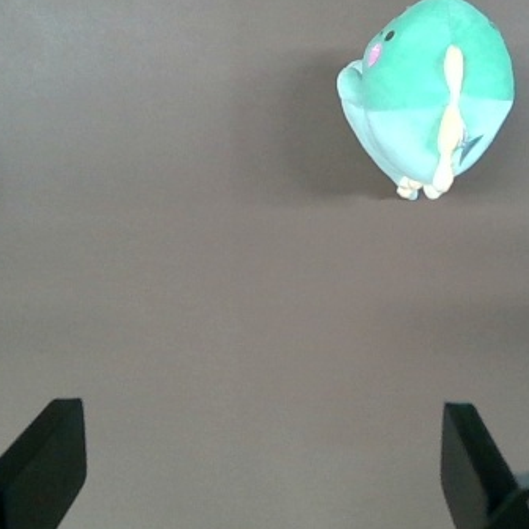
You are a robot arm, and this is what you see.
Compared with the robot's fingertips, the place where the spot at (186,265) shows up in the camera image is higher.
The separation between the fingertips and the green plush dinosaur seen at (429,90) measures 27.2 centimeters.
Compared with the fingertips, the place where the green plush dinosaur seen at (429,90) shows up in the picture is higher.
